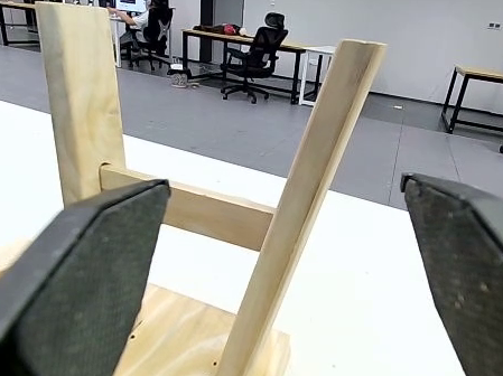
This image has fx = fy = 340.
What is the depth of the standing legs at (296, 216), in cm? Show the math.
Real span ~ 1.9 cm
Edge pixels: (276, 208), (314, 223)
Apparent span = sqrt((314 - 276)**2 + (223 - 208)**2) = 41 px
Distance = focal length * real span / apparent span = 340 * 1.9 / 41 = 15.8 cm
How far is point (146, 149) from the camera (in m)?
0.544
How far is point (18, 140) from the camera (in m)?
0.523
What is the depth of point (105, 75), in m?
0.194
